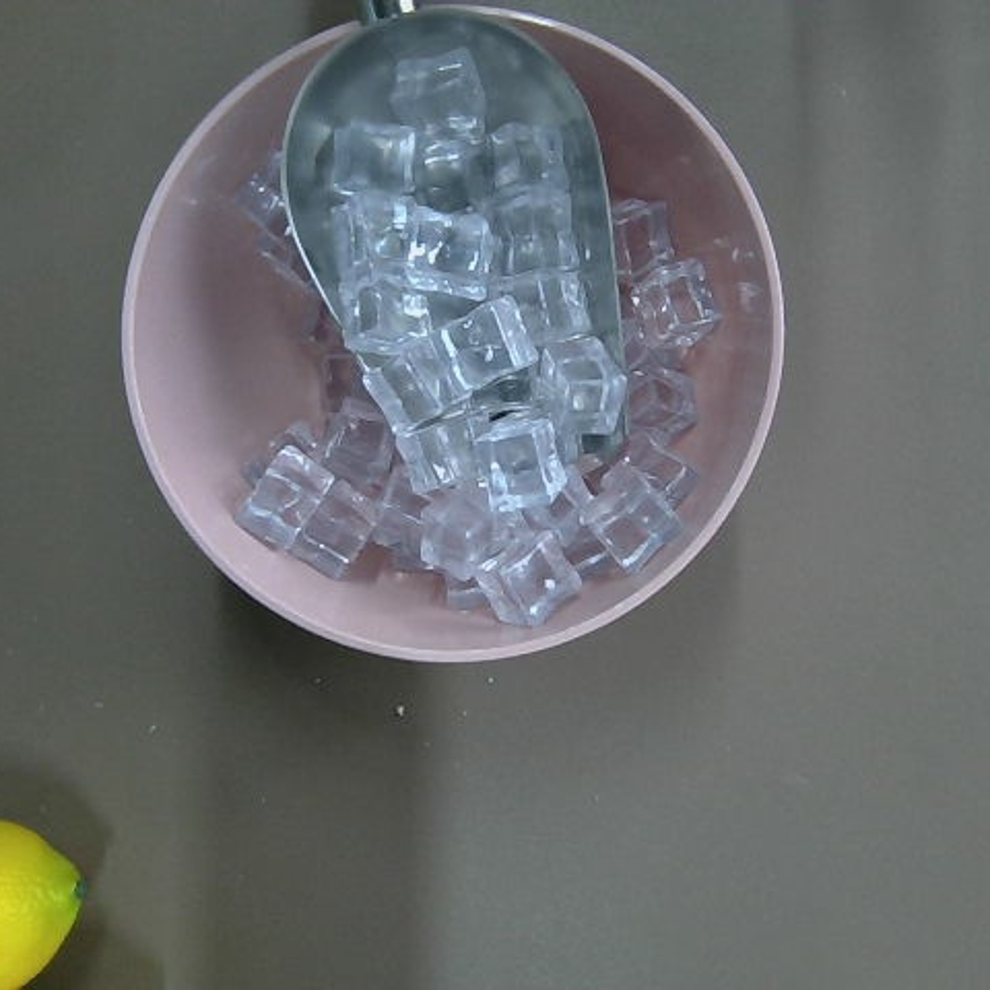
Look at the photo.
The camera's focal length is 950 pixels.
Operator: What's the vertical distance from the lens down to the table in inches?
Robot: 15.0 inches
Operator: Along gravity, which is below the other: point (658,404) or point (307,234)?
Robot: point (658,404)
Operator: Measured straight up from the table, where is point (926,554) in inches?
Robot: 0.0 inches
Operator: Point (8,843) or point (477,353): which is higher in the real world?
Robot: point (477,353)
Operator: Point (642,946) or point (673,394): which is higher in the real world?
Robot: point (673,394)
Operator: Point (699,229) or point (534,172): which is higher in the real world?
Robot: point (534,172)
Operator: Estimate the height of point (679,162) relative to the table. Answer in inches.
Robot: 3.0 inches
